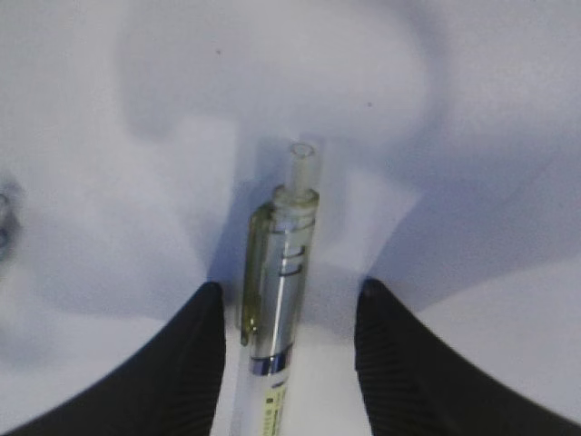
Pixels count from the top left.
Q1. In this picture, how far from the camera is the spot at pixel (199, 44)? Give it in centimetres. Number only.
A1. 9.4

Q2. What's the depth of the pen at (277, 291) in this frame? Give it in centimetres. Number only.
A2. 11.0

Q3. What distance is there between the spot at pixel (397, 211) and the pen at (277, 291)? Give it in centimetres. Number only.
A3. 3.5

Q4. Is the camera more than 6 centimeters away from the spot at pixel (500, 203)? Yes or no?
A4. yes

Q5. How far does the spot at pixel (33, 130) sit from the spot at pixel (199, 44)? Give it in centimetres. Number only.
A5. 4.6

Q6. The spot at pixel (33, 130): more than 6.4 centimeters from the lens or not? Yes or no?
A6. yes

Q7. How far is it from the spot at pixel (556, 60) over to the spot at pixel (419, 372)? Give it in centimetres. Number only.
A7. 6.7

